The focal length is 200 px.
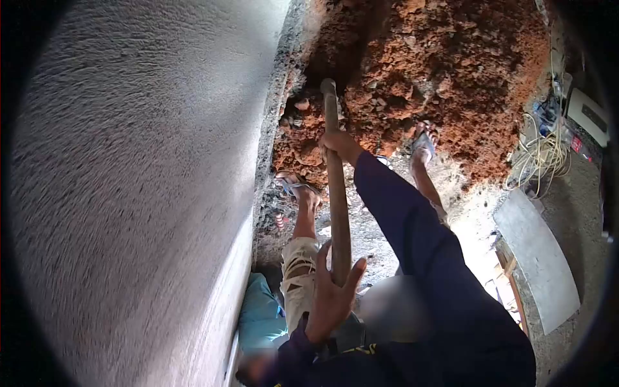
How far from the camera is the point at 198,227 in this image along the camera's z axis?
1.054 feet

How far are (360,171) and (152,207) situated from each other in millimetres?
356

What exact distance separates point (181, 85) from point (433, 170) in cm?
95.7

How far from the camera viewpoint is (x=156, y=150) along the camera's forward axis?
161mm

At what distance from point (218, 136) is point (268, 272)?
1.225 m

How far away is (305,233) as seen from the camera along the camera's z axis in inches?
29.22

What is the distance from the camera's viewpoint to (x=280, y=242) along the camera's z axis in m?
1.185

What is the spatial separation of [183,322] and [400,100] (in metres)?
0.941

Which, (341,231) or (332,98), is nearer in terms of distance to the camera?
(341,231)

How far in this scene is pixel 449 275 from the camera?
0.603 ft

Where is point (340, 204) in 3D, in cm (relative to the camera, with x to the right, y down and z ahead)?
(5.2, 2.3, 37.2)

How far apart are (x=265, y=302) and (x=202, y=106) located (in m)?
1.187

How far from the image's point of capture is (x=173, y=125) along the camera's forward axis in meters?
0.178

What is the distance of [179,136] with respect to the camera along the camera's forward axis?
0.199m

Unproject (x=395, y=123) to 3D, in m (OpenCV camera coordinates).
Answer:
(0.309, -0.255, 0.667)

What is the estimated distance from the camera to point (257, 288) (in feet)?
3.671

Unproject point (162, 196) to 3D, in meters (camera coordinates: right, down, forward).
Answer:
(-0.184, 0.006, 0.192)

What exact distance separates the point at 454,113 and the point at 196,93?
81.2 centimetres

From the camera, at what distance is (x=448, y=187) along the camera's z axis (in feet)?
2.845
